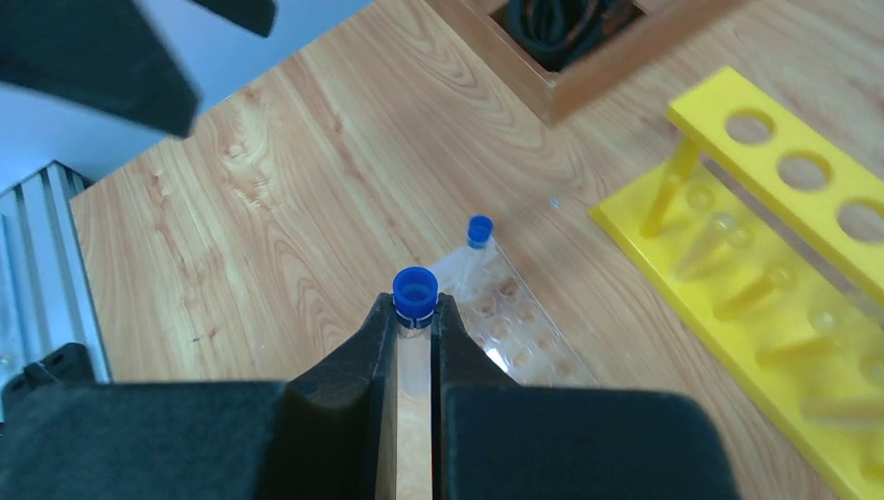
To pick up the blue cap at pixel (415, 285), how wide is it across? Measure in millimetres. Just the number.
12
